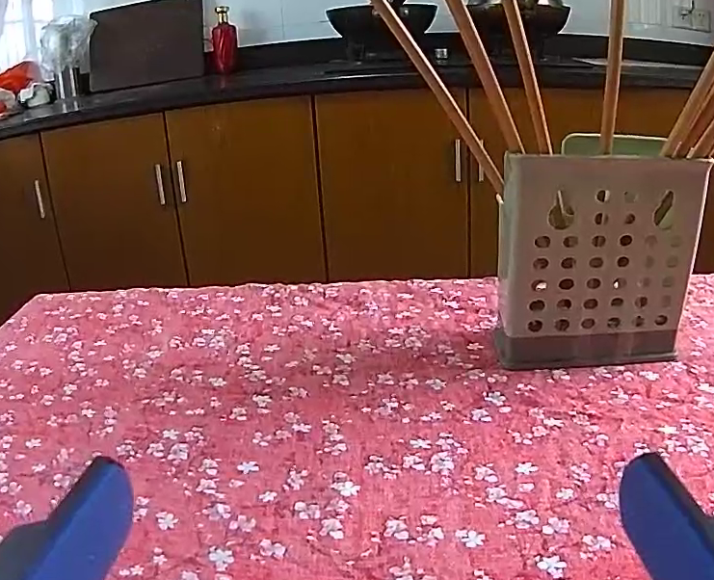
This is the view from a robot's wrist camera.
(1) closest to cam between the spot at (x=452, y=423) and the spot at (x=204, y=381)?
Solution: the spot at (x=452, y=423)
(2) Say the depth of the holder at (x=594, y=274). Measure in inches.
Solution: 13.8 in
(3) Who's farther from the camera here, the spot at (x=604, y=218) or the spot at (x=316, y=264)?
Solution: the spot at (x=316, y=264)
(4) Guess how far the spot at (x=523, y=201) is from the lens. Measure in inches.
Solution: 13.1 in
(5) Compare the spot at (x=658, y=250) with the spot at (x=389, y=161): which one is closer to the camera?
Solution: the spot at (x=658, y=250)
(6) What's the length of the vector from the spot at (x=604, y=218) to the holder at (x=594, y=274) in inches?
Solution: 1.5 in
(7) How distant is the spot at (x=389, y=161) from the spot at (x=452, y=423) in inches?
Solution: 47.4 in
